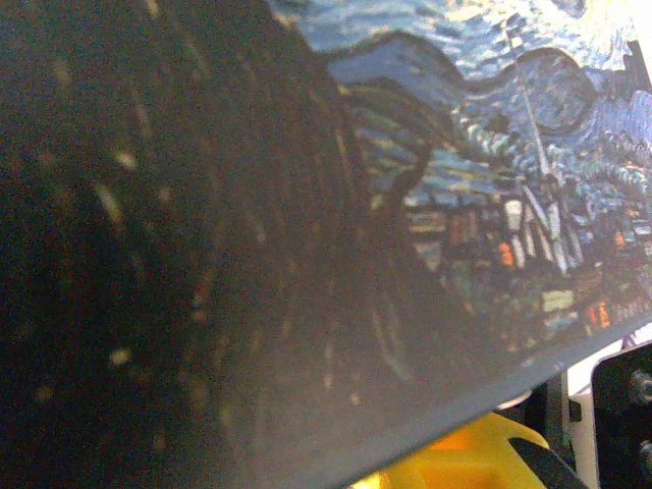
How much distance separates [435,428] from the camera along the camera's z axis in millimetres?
61

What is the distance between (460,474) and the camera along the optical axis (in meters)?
0.057

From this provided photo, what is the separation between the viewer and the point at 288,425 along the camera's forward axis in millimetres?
48

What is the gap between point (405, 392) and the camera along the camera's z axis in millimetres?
57
